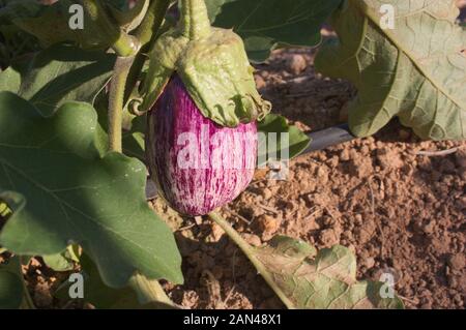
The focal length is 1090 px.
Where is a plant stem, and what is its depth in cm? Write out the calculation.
Location: (251, 257)
Opposite edges: (213, 212), (293, 308)
Size in pixels = sqrt((293 - 213)^2 + (308 - 212)^2) = 125 px
Real size: about 11.1 cm
Distance = focal length * real size / size in pixels = 1090 * 11.1 / 125 = 96.8 cm
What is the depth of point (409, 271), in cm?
98.2
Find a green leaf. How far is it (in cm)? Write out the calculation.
Location: (319, 276)
Opposite edges: (254, 249), (402, 307)
Size in pixels = sqrt((402 - 254)^2 + (307 - 249)^2) = 159 px
Real size: about 13.6 cm
Distance = focal length * real size / size in pixels = 1090 * 13.6 / 159 = 93.2 cm
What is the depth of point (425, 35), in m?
1.012
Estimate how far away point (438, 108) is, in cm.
104.3
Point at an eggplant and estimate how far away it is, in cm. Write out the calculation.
Location: (197, 153)
Opposite edges: (158, 97), (229, 201)
Size in pixels = sqrt((229 - 158)^2 + (201 - 97)^2) = 126 px
Real size: about 9.7 cm
Distance = focal length * real size / size in pixels = 1090 * 9.7 / 126 = 83.9 cm
